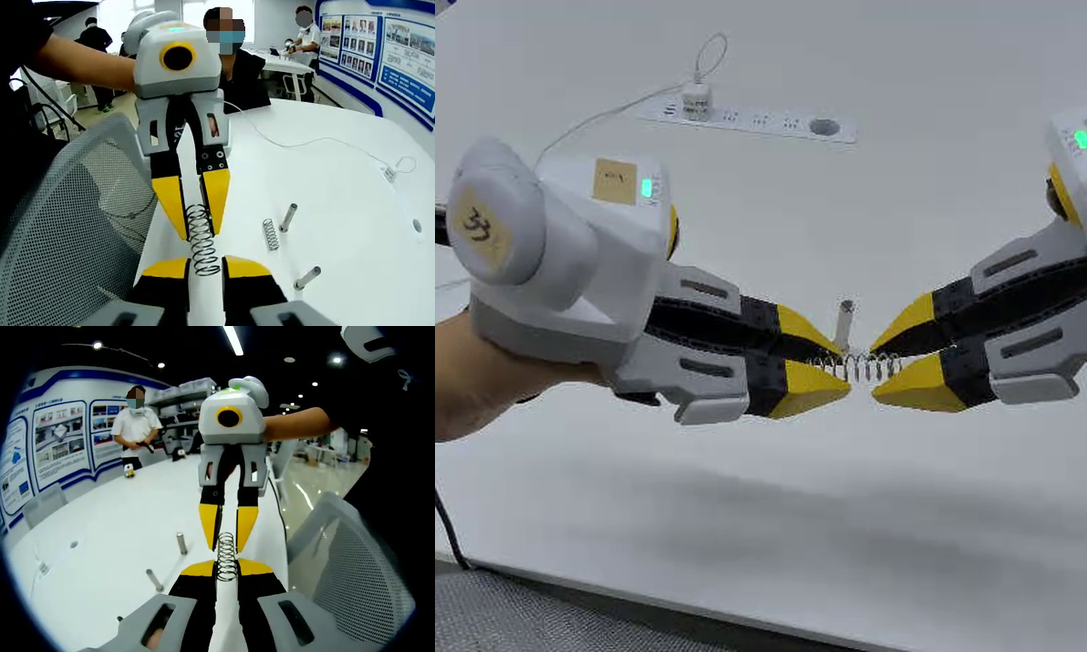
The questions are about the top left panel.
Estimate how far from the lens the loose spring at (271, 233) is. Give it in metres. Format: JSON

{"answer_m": 0.27}

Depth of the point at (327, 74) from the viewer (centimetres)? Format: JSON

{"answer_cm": 341}

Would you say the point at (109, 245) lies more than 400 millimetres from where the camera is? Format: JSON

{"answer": false}

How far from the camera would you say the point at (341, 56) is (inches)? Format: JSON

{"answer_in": 106}

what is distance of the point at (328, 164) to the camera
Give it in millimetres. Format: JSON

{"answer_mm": 427}

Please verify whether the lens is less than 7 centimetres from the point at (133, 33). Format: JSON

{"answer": false}

